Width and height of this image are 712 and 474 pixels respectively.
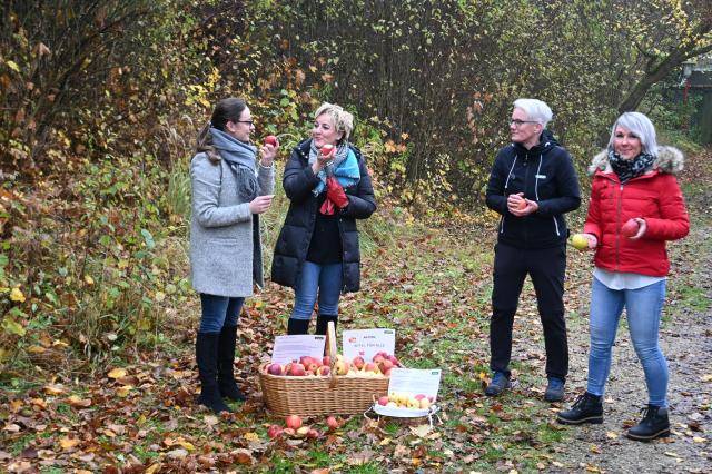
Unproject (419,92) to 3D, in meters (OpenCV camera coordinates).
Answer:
(1.12, -2.52, 14.42)

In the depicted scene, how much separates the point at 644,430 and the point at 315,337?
216 centimetres

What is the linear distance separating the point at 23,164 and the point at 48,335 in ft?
8.60

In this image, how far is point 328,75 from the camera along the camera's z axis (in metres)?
13.0

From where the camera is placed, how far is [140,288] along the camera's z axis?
22.2 feet

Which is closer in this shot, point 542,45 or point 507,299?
point 507,299

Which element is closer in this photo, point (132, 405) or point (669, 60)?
point (132, 405)

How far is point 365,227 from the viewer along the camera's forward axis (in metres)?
11.7

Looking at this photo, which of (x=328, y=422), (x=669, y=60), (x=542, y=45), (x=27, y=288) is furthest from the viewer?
(x=669, y=60)

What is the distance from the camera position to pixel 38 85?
820cm

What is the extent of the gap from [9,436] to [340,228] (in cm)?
237

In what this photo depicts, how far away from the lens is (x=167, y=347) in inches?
261

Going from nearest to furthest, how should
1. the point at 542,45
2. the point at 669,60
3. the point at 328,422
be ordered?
the point at 328,422 → the point at 542,45 → the point at 669,60

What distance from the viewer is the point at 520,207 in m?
5.38

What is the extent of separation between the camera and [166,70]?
10.1 m

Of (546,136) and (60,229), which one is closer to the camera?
(546,136)

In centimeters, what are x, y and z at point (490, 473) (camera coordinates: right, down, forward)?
(75, 133, 463)

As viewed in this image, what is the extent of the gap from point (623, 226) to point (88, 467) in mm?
3349

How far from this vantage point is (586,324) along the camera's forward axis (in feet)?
28.5

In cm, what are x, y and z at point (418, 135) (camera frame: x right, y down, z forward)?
(111, -180, 1459)

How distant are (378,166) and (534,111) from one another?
8.54 meters

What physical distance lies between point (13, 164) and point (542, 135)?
4977mm

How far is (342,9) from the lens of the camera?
13.6 m
